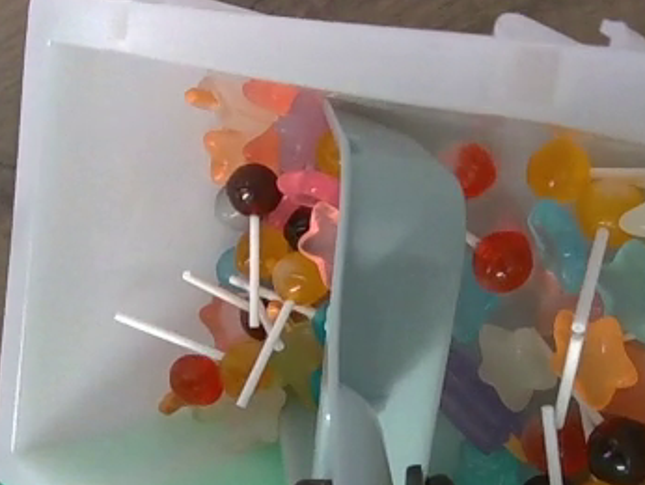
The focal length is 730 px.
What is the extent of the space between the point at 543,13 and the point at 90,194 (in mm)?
116

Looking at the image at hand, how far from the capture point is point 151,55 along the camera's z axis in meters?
0.15

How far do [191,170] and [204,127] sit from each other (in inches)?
0.47

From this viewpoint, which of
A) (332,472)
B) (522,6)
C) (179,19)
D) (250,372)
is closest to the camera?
(332,472)

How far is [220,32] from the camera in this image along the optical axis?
13.4 centimetres

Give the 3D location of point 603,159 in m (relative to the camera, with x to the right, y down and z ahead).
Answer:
(0.057, -0.017, 0.144)

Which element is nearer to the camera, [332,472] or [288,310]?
[332,472]

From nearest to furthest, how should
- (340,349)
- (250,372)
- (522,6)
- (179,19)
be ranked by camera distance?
(340,349) → (179,19) → (522,6) → (250,372)

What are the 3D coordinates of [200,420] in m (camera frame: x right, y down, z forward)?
(-0.034, 0.050, 0.206)

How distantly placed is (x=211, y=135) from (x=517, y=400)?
0.340 ft

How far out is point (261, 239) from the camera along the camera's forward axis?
0.640ft

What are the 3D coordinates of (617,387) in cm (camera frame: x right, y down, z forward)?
(6.1, 3.0, 14.5)

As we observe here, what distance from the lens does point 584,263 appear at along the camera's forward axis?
147mm

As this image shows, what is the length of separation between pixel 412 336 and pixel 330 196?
66mm

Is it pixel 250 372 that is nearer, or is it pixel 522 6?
pixel 522 6

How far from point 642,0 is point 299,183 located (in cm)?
9.0

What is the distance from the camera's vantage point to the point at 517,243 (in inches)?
6.17

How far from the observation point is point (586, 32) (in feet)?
0.54

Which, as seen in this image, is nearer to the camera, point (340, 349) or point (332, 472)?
point (332, 472)

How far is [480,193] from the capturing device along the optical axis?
0.535 feet

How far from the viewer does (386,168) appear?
120 millimetres

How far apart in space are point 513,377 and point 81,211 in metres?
0.11

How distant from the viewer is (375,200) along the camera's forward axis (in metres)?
0.12
